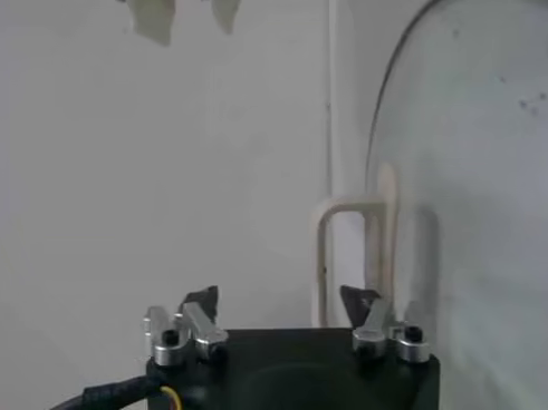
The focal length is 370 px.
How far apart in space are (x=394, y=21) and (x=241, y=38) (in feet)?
1.117

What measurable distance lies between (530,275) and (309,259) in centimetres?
47.3

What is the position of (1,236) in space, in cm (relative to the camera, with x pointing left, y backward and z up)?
(47.2, -61.3, -5.5)

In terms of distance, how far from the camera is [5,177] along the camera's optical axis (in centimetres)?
59.8

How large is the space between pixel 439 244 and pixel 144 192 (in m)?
0.495

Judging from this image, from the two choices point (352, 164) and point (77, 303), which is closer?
point (352, 164)

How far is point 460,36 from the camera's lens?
0.181 meters

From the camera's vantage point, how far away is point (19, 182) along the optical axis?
599 millimetres

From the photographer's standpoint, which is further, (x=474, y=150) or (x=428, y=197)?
(x=428, y=197)

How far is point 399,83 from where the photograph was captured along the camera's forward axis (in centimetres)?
26.3

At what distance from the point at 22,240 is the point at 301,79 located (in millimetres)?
543

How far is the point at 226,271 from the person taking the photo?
0.616 metres

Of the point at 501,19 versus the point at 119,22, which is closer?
the point at 501,19

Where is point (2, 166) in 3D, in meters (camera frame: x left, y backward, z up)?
(0.456, -0.596, 0.065)

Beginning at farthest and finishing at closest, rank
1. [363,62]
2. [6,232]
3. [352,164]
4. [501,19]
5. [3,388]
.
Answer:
[3,388] → [6,232] → [352,164] → [363,62] → [501,19]

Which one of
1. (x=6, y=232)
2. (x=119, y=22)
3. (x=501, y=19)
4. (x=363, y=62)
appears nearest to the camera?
(x=501, y=19)

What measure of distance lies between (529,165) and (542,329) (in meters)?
0.061

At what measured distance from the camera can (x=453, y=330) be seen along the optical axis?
0.659ft

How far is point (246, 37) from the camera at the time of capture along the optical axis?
1.835ft

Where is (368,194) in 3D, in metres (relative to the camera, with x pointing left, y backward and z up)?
(-0.086, -0.339, 0.010)

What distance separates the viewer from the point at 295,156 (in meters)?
0.586

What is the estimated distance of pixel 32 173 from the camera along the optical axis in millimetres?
597

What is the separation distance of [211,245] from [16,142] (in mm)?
367
